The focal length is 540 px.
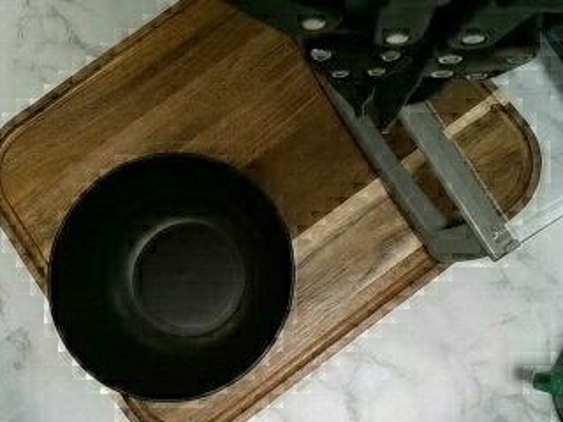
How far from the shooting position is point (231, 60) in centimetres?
46.2

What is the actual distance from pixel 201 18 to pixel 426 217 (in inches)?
10.02

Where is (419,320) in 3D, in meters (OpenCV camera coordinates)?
(0.109, 0.087, 0.433)

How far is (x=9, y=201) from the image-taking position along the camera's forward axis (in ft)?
1.46

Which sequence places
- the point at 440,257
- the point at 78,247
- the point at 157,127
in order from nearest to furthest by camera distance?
the point at 78,247
the point at 440,257
the point at 157,127

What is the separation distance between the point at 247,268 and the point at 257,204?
2.26 inches

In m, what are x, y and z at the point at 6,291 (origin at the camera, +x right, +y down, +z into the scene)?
(-0.228, 0.066, 0.448)

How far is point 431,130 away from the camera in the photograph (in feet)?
1.25

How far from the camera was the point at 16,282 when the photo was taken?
17.65 inches

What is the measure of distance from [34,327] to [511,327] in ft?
1.25

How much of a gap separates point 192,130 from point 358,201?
0.490ft

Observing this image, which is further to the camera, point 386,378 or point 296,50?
point 296,50

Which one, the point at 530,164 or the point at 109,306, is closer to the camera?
the point at 109,306

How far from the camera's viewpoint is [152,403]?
0.42 m

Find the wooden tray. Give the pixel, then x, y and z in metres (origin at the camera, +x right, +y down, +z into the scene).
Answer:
(241, 106), at (-0.033, -0.088, 0.455)

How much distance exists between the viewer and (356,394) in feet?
1.40

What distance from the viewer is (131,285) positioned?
0.42 m

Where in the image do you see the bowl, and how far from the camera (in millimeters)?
(173, 273), 427 millimeters

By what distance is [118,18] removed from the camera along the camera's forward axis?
485 millimetres
